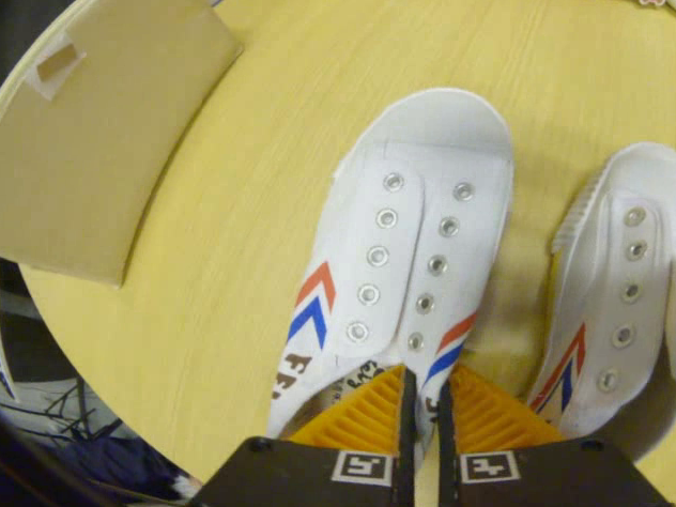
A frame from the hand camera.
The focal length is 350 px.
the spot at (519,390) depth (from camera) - 0.15 m
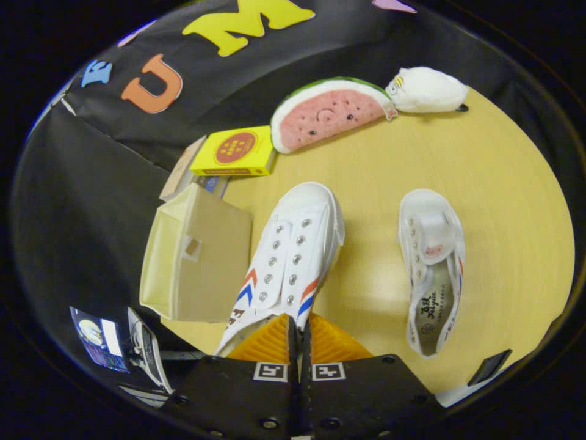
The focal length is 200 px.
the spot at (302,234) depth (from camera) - 0.16 m
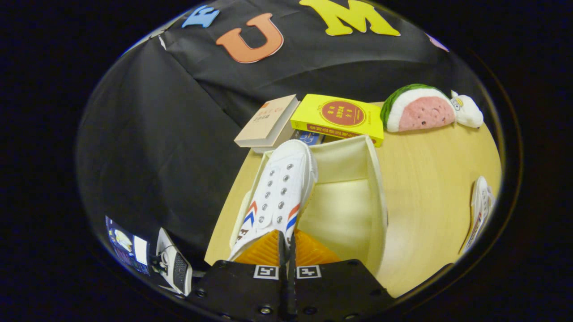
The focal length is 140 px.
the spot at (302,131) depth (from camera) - 0.44 m
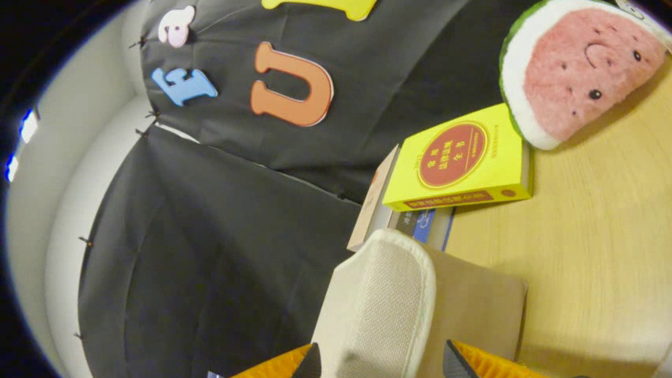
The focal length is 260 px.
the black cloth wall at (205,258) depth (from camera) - 0.96 m
